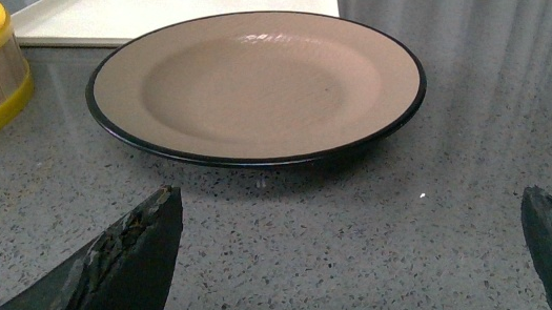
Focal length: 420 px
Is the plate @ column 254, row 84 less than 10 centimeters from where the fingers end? No
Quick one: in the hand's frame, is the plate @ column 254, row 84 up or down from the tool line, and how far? 8.3 centimeters down
